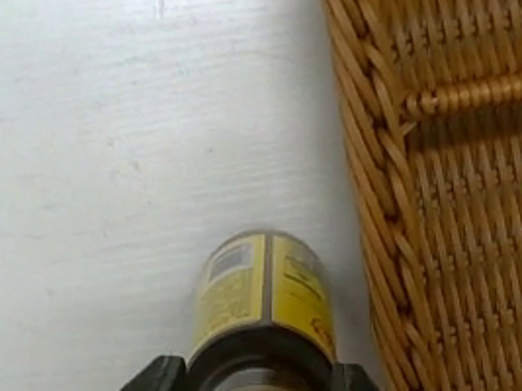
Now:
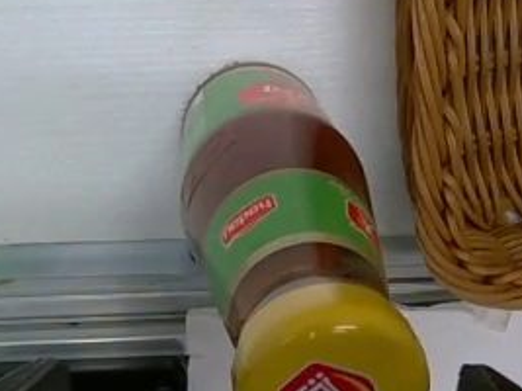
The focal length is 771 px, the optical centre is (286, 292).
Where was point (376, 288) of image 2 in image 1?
moved
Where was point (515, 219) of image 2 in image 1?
out of view
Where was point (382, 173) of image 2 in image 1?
out of view
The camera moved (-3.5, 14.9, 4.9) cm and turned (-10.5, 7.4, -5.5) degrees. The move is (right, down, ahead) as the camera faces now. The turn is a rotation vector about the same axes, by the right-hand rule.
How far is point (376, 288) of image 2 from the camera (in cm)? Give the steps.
Match in image 1: it moved, so can't triangulate
Depth by eye ≈ 13.6 cm
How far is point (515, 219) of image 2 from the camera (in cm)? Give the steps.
Match in image 1: out of view, so can't triangulate
Depth by eye ≈ 31.5 cm
